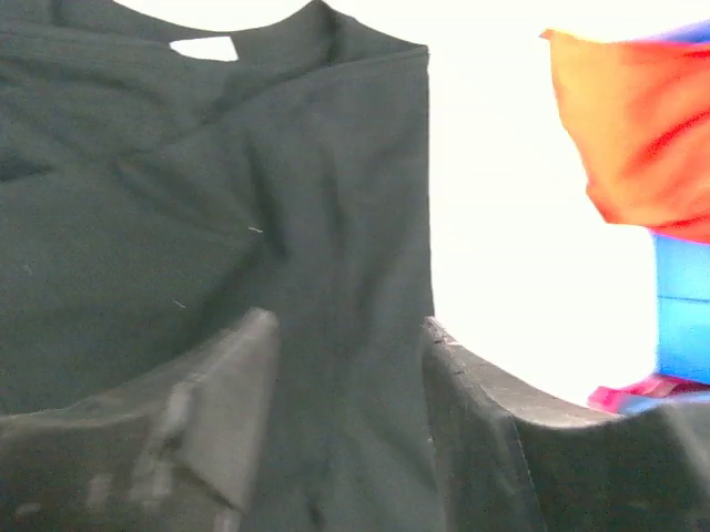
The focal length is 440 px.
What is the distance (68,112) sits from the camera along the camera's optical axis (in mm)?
183

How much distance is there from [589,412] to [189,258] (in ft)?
0.617

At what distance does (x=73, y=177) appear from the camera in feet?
0.608

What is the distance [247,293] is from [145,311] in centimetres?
4.9

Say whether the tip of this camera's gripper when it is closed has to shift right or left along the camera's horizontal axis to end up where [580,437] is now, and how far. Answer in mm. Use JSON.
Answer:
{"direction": "right", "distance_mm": 29}

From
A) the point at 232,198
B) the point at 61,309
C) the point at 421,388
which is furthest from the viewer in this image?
the point at 421,388

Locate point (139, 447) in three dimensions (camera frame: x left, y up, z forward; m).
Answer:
(0.034, -0.027, 0.066)

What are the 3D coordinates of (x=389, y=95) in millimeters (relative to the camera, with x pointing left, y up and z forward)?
(-20, 110, 270)

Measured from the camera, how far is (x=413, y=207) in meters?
0.283

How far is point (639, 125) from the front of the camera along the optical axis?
37.5 centimetres

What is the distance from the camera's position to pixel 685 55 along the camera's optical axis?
1.228 feet

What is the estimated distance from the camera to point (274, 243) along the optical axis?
0.234 m

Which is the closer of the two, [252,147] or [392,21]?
[252,147]

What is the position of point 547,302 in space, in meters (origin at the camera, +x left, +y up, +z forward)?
(-0.158, -0.026, 0.361)

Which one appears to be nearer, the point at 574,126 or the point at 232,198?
the point at 232,198

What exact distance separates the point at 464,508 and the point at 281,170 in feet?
0.626

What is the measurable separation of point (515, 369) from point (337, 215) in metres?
0.197

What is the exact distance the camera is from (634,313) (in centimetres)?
43.6

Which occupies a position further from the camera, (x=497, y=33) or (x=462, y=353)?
(x=497, y=33)

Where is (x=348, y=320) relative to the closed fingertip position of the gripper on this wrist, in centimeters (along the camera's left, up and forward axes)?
(-0.1, -1.1, 11.1)

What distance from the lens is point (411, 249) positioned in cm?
28.3

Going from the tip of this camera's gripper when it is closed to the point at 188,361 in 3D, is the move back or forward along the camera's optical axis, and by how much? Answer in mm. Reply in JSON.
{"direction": "back", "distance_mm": 49}

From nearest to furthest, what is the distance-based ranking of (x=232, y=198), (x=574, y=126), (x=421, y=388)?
(x=232, y=198) < (x=421, y=388) < (x=574, y=126)

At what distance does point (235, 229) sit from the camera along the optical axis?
223 millimetres

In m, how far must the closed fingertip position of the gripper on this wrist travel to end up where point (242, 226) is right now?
0.102

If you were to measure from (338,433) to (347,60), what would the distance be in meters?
0.222

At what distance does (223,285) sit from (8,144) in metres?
0.105
